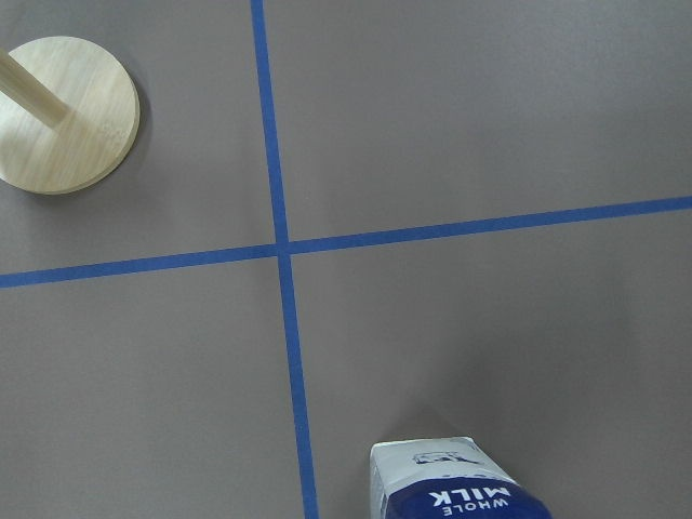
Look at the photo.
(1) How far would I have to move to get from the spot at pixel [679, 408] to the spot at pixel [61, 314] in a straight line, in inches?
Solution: 18.4 in
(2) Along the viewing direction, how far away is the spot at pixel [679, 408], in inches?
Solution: 14.7 in
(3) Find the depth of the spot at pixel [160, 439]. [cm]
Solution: 36.5 cm
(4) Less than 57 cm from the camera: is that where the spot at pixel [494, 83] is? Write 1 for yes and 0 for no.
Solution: 1
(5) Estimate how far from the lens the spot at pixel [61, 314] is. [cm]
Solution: 37.7 cm
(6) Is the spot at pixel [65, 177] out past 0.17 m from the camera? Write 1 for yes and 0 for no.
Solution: 1
